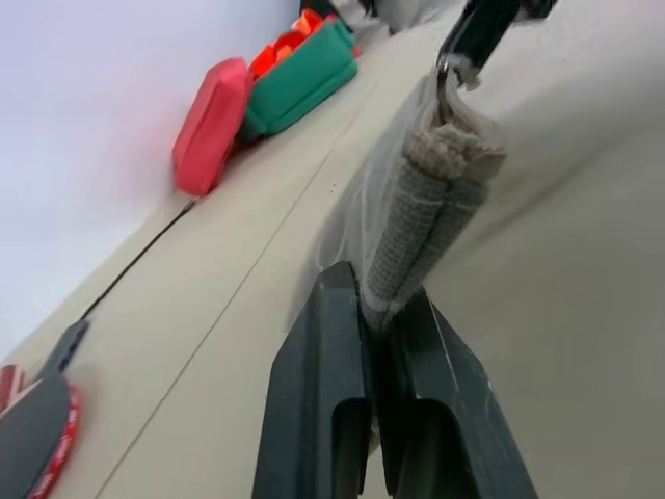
(1) Which has more distance from the camera: pixel (50, 379) or pixel (331, 278)?
Solution: Pixel (50, 379)
(2) Seen from the camera, which is farther off, pixel (404, 238) or pixel (132, 422)?
Solution: Pixel (132, 422)
(3) checking depth order, pixel (154, 216) or pixel (207, 107) nearer the camera?
Solution: Pixel (207, 107)
(4) Has pixel (535, 69) got more than 80 cm of space between it and the camera?
Solution: No
(5) Judging from the image, how far is pixel (331, 278) from pixel (50, 379)?
Solution: 39.7 cm
(6) Estimate, in the real 3D scene, the distance from pixel (535, 69) to pixel (132, 422).
Solution: 39.1 cm
